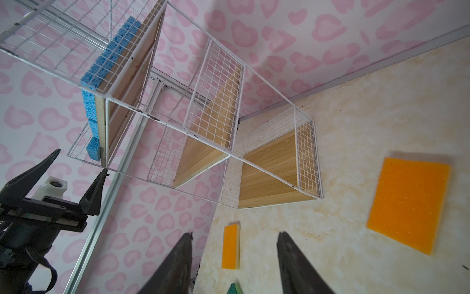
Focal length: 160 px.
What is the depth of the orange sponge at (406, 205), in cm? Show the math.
Real size ≈ 11.2 cm
Opposite edges: (398, 241), (418, 161)
Size in the image = √((418 - 398)² + (241 - 161)²) = 82 px
Depth = focal length × real size / size in the image = 160 × 11.2 / 82 = 21.9 cm
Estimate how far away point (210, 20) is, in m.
0.416
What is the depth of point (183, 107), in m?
0.757
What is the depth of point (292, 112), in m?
0.525
